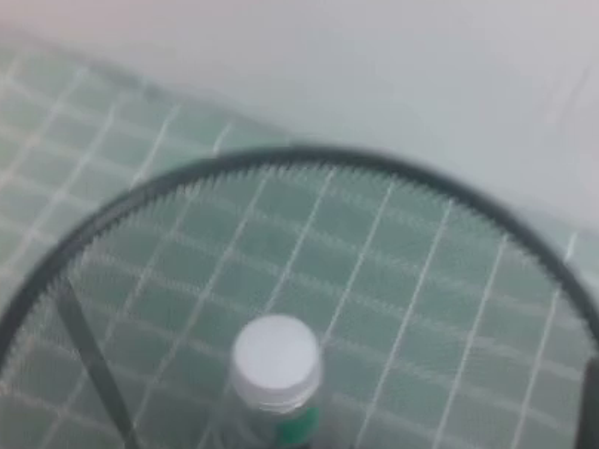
camera-to-surface at (197, 245) distance: 76.0 cm
camera-to-surface at (452, 314) distance: 74.7 cm
camera-to-surface at (478, 434) distance: 66.6 cm
camera-to-surface at (172, 347) distance: 74.0 cm
camera-to-surface at (418, 297) distance: 76.2 cm
camera-to-surface at (409, 351) distance: 72.4 cm
depth at the surface at (313, 224): 78.2 cm
range the surface at (197, 245) to the surface at (313, 224): 10.2 cm
